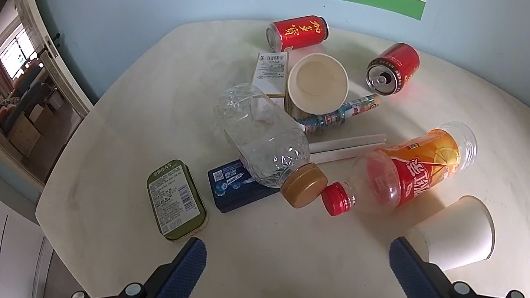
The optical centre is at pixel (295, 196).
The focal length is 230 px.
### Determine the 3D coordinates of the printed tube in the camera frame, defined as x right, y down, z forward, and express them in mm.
51, -85, 273

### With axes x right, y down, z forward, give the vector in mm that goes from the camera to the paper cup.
25, -113, 245

